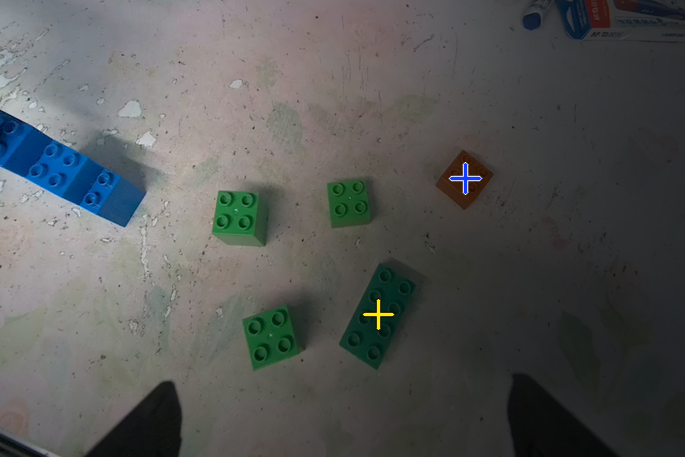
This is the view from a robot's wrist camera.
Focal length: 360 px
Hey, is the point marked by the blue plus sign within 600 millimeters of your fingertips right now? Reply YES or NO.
YES
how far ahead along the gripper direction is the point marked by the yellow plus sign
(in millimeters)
134
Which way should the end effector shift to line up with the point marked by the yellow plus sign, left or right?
right
